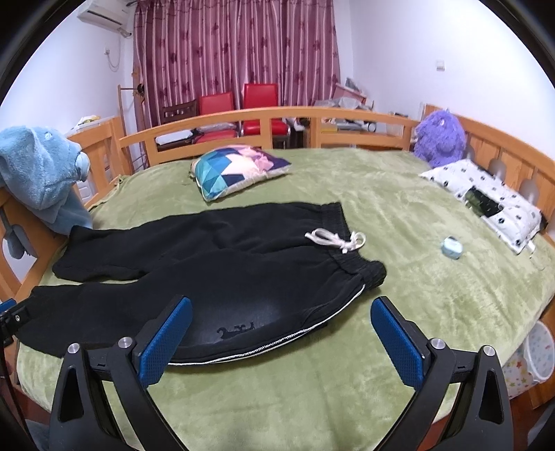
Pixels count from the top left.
(1) distance from camera to the geometric pillow near (235, 170) (mm)?
Solution: 696
(2) Is the purple plush near (438, 137) farther from the camera than the spot at pixel (290, 64)?
Solution: No
(3) distance from the spot at pixel (440, 195) to the purple plush near (438, 137) (mm)?
Solution: 490
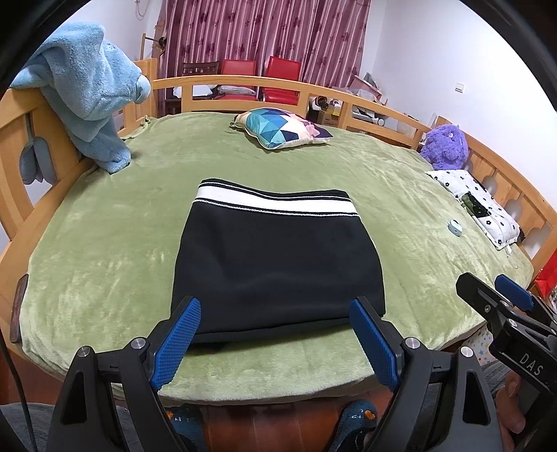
(4) distance from camera to the black pants near (275, 257) (mm)?
Solution: 312
(5) Is the spot at pixel (371, 253) farther from the camera than the patterned cushion near (279, 126)?
Solution: No
(6) distance from the patterned cushion near (279, 126) to the green blanket near (104, 243) (mm)?
Solution: 671
